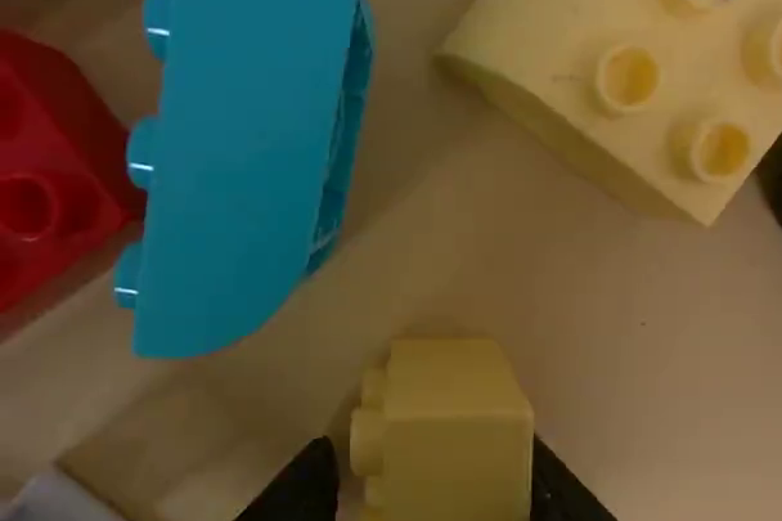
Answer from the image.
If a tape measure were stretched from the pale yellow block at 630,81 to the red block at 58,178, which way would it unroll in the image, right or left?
left
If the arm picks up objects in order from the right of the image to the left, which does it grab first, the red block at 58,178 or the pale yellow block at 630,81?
the pale yellow block
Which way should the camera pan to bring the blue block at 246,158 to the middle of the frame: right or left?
left
